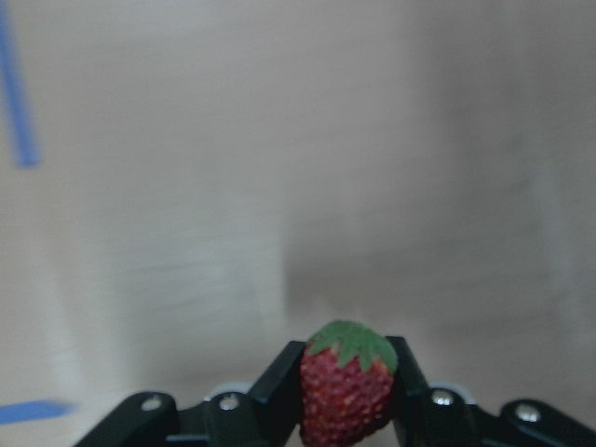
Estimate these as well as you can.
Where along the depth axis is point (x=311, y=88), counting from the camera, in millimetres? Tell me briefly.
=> The depth of point (x=311, y=88) is 198 millimetres.
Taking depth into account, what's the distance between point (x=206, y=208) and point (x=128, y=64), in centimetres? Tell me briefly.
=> The vector from point (x=206, y=208) to point (x=128, y=64) has a length of 7.5 centimetres.
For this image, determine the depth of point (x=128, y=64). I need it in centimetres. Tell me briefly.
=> The camera sees point (x=128, y=64) at a depth of 19.8 centimetres.
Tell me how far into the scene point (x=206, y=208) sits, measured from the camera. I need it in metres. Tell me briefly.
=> The range from the camera to point (x=206, y=208) is 0.198 metres.
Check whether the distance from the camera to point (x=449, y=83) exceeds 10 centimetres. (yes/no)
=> yes
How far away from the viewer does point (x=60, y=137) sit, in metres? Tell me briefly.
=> From the lens, point (x=60, y=137) is about 0.199 metres away.
